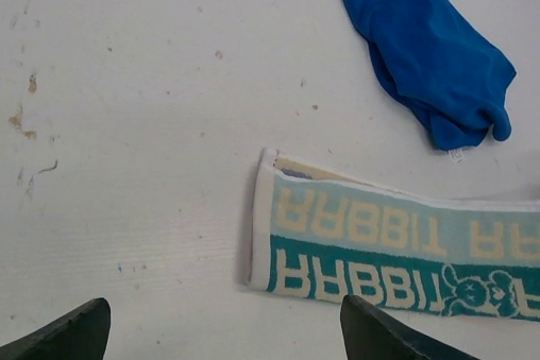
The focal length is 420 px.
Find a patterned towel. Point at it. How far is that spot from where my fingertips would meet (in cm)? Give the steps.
Where the fingertips would meet: at (226, 302), depth ≈ 14.8 cm
Patterned towel: at (335, 236), depth ≈ 40.0 cm
Forward = object depth - fingertip depth = 40.0 - 14.8 = 25.2 cm
Right of the fingertips ≈ 9.1 cm
Down from the fingertips ≈ -2.2 cm
Straight-line distance = √(forward² + right² + down²) = √(25.2² + 9.1² + (-2.2)²) = 26.9 cm
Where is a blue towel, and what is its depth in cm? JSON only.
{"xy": [435, 65], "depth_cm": 44.5}
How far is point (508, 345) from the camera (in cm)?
47.5
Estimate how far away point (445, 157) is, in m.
0.486
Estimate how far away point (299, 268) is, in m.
0.375
